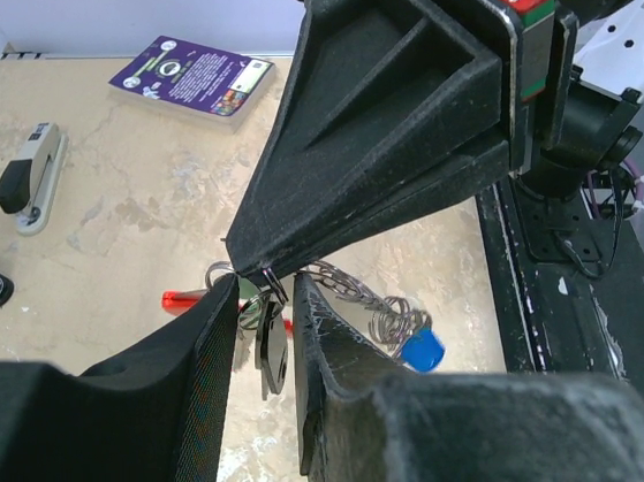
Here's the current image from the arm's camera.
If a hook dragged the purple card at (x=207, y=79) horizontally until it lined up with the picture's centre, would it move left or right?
Right
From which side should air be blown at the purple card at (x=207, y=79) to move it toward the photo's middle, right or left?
Left
